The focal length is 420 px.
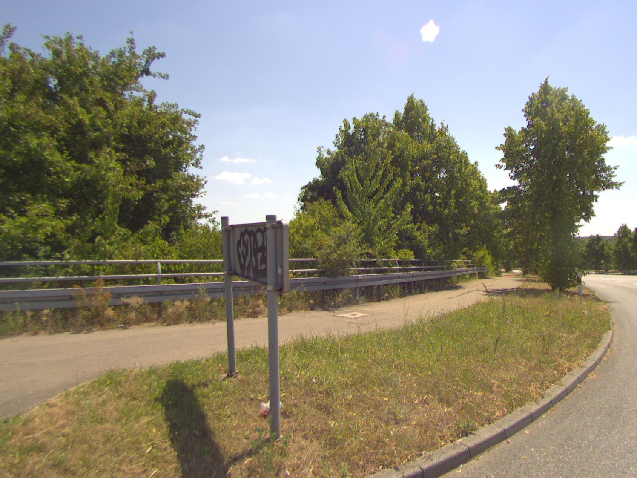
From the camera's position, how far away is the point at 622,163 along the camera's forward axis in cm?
1552

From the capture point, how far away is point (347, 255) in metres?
10.5

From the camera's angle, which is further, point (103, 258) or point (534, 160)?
point (534, 160)

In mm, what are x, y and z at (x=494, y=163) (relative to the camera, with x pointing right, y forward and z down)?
(7356, 17161, -3004)

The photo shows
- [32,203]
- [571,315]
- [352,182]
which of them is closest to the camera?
[571,315]

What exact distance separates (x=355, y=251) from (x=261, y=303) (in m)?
4.57

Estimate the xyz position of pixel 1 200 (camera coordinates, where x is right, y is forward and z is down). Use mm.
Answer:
(-5831, 8186, -675)

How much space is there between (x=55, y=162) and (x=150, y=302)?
3.44m

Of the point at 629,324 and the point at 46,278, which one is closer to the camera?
the point at 46,278

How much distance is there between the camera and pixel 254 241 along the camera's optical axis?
1259cm

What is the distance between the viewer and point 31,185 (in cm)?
910

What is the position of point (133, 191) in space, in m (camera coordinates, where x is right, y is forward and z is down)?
(-3.95, 9.33, -0.99)

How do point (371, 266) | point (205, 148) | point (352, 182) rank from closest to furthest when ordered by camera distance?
point (205, 148)
point (371, 266)
point (352, 182)

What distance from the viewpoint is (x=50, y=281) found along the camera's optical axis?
8007 millimetres

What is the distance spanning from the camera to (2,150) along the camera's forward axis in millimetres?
8231

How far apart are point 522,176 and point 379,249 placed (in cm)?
844

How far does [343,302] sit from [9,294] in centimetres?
679

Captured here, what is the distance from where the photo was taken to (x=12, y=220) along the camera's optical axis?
7.44 m

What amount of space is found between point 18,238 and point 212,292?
11.3 feet

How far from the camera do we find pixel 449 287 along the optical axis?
17115 millimetres

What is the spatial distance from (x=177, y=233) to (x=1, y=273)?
11.5 feet

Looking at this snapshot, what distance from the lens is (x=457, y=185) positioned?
18346mm

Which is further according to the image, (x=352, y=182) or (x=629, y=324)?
(x=352, y=182)
